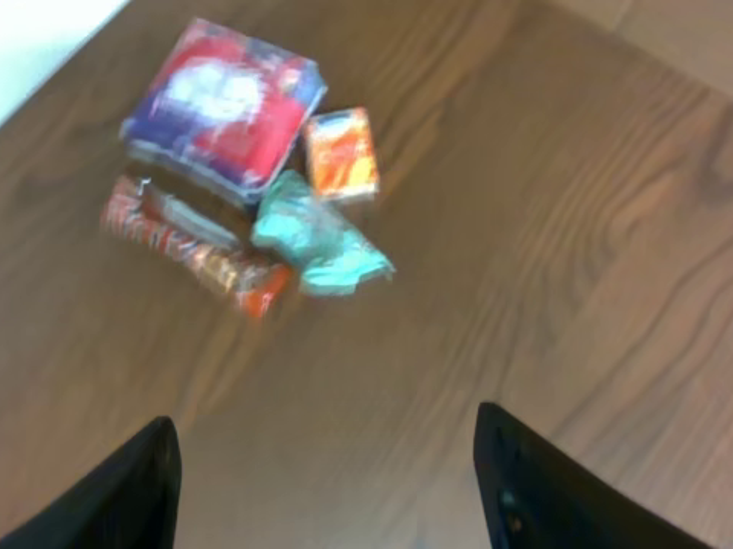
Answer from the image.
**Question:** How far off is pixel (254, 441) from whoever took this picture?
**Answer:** 383 mm.

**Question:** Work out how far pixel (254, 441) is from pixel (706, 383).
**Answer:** 347 mm.

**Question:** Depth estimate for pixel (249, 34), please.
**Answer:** 484 mm.

